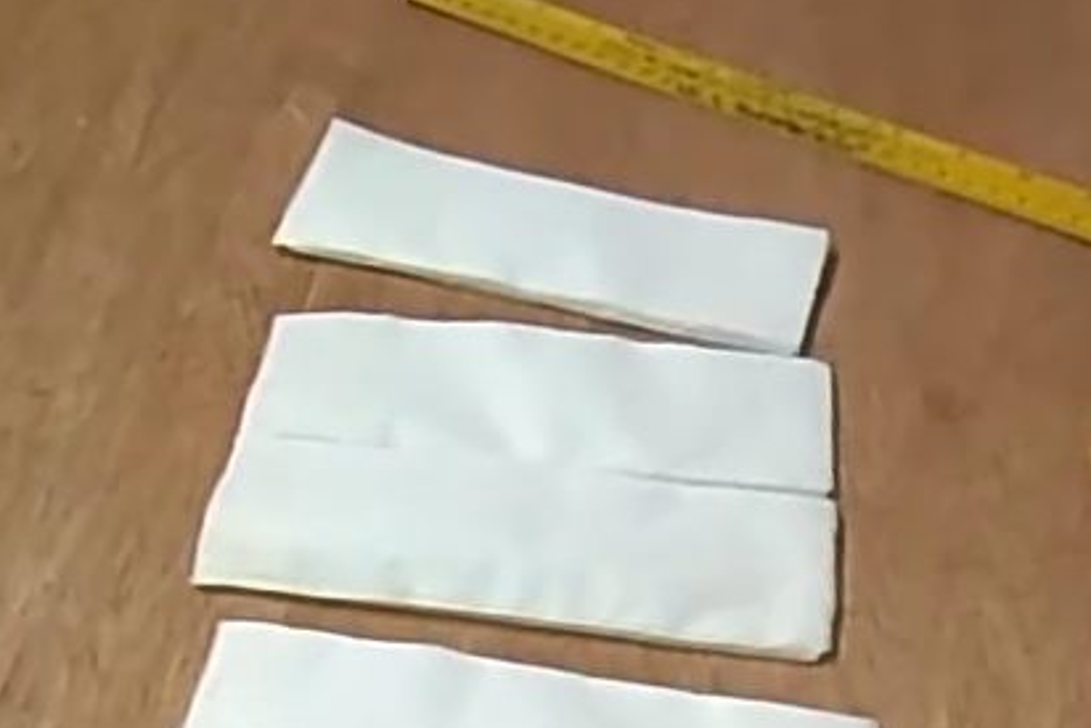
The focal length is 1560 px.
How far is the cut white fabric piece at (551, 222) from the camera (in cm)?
54.4
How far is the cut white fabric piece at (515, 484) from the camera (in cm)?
48.3
